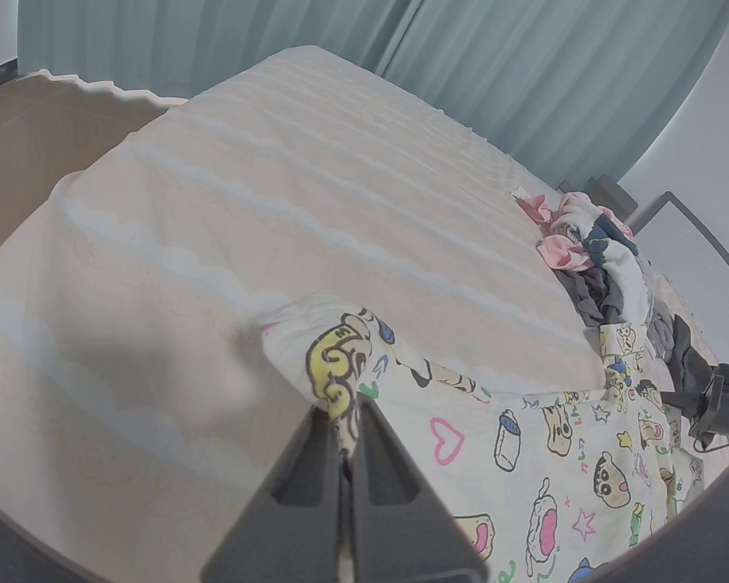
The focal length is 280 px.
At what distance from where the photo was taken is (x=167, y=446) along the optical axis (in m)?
0.085

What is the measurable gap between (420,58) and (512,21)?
0.418 metres

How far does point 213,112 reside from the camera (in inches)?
8.93

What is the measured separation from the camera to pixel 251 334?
0.422ft

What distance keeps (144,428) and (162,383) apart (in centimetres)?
1.9

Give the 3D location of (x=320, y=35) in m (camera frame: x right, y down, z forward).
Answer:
(-0.145, -0.902, 0.754)

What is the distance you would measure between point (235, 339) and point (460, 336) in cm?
14.9

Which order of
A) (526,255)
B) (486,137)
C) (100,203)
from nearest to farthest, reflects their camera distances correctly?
(100,203), (526,255), (486,137)

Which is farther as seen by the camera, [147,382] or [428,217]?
[428,217]

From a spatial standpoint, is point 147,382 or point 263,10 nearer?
point 147,382

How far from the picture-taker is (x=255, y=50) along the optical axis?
30.22 inches

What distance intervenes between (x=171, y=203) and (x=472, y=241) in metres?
0.287

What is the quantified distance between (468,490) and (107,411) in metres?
0.155

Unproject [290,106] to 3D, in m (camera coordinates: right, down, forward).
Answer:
(-0.094, -0.237, 0.310)

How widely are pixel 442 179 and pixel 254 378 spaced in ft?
1.196

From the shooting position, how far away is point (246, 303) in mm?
136

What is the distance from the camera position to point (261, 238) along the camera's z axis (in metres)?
0.165

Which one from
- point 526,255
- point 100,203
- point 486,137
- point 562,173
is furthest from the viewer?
point 562,173

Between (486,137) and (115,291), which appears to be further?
(486,137)

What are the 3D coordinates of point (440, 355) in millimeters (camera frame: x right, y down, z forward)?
(46, 40, 172)

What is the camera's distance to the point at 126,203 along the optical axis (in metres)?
0.128

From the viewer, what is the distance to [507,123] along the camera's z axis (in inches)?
42.74

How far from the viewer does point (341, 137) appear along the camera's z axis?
12.48 inches
